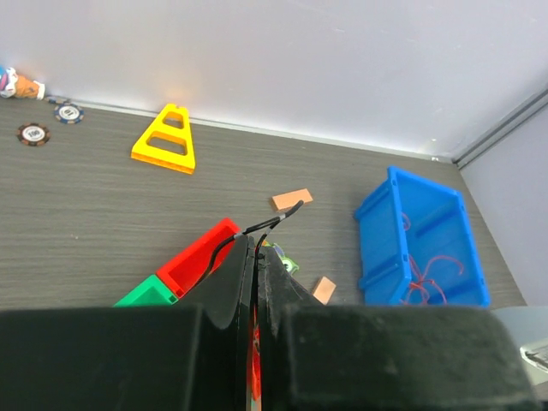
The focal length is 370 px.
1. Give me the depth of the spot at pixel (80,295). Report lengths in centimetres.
approximately 42.7 cm
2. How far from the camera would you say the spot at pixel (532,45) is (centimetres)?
approximately 67.1 cm
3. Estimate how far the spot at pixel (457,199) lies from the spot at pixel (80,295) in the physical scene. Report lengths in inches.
approximately 23.6 in
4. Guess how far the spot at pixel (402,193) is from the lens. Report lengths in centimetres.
approximately 65.7 cm
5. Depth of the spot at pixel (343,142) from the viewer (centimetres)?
approximately 78.7 cm
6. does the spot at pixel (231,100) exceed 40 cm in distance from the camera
yes
